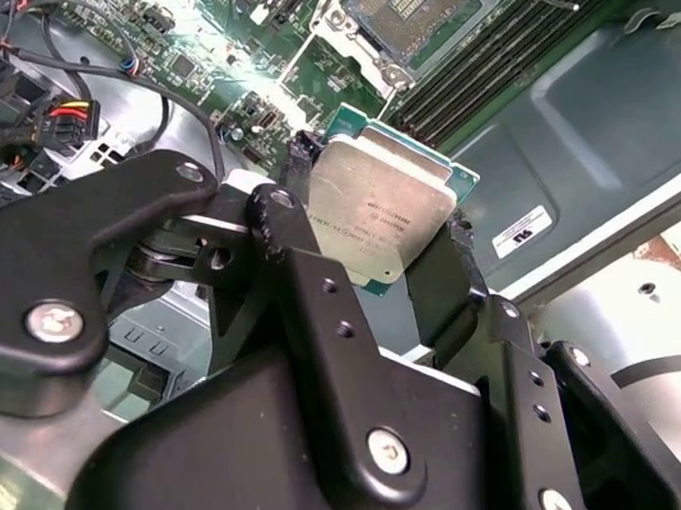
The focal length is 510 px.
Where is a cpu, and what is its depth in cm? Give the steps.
Pixel: (382, 205)
Edges: (311, 168), (432, 238)
Size in pixels = sqrt((432 - 311)^2 + (238 - 168)^2) = 140 px
Physical size: about 4.1 cm
Distance = focal length * physical size / size in pixels = 510 * 4.1 / 140 = 14.9 cm
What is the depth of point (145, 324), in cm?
32.4
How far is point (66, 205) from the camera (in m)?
0.08
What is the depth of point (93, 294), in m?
0.07
